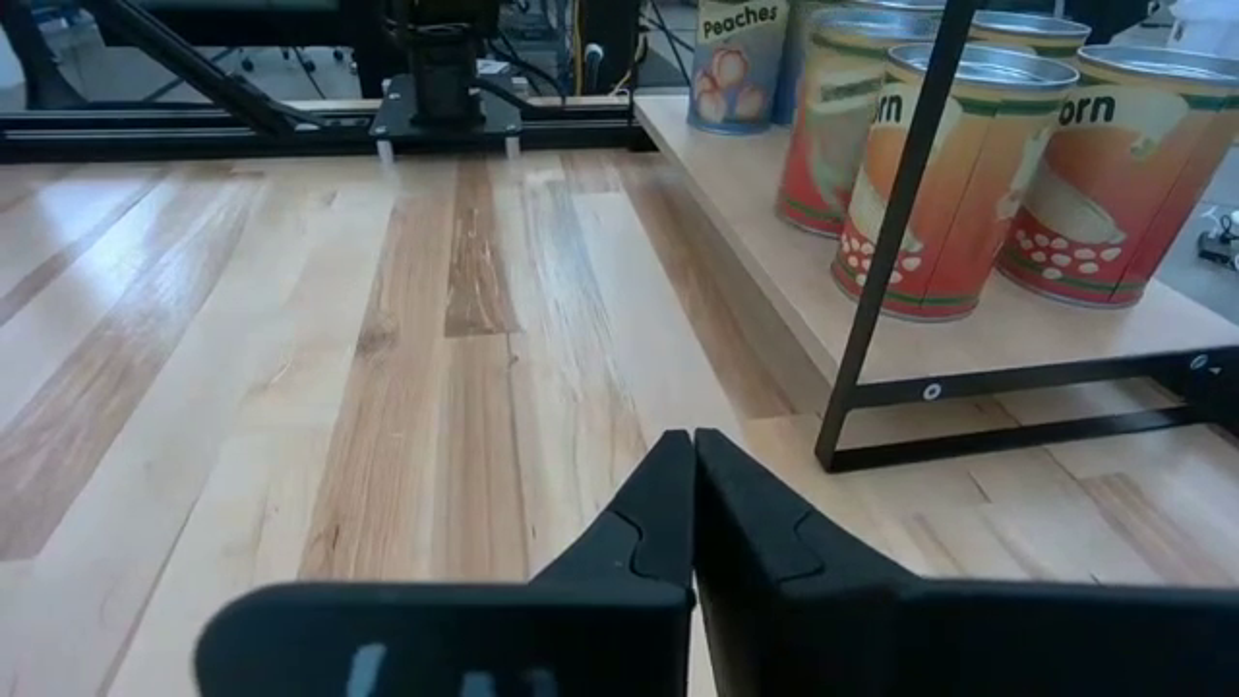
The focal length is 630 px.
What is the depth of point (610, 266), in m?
0.40
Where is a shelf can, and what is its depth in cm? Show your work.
Position in the image: (738, 57)
Edge pixels: (693, 61), (778, 69)
Span in the image = sqrt((778 - 693)**2 + (69 - 61)**2) = 85 px
Real span ~ 6.2 cm
Distance = focal length * real span / span in the image = 630 * 6.2 / 85 = 46.0 cm
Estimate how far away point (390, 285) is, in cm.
36.7
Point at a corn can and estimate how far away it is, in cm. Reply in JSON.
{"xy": [1147, 132], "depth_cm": 24.7}
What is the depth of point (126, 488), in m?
0.24
